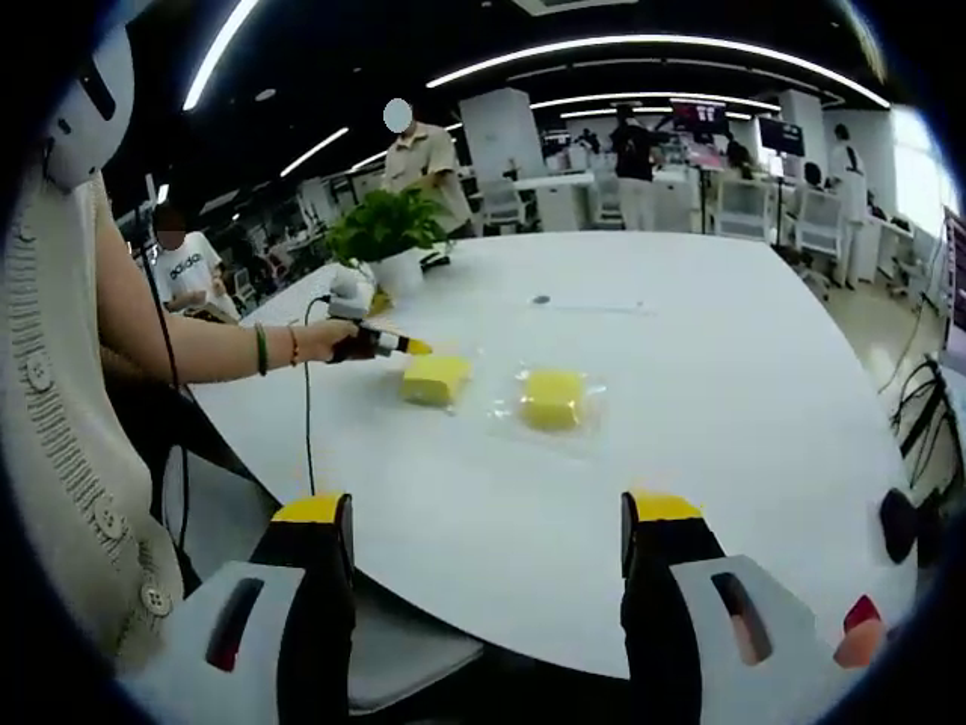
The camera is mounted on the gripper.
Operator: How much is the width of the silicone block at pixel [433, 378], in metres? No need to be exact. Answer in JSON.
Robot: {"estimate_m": 0.09}
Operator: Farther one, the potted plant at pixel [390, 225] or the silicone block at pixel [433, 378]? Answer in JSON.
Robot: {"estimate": "potted plant"}
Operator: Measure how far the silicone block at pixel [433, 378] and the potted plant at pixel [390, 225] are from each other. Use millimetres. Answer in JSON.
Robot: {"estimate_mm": 532}
